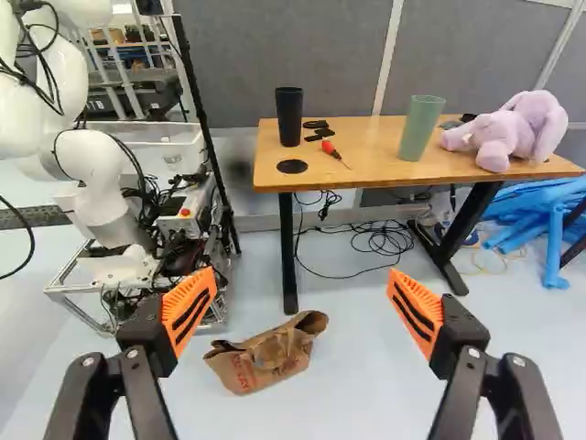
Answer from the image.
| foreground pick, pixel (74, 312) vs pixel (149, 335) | Pixel (149, 335). |
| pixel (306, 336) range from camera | 70 cm. |
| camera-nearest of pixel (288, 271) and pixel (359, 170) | Pixel (359, 170). |
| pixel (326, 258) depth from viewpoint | 131 cm. |
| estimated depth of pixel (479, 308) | 107 cm. |
